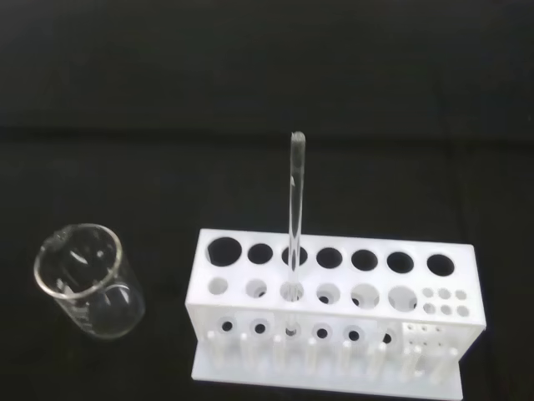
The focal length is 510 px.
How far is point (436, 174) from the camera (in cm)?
57.7
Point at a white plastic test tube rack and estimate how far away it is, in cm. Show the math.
Pixel: (334, 313)
Edges: (186, 305), (485, 324)
Size in pixels = sqrt((485 - 186)^2 + (324 - 305)^2) = 300 px
Physical size: about 22.5 cm
Distance = focal length * physical size / size in pixels = 510 * 22.5 / 300 = 38.2 cm
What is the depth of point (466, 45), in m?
0.71
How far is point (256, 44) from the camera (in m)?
0.72
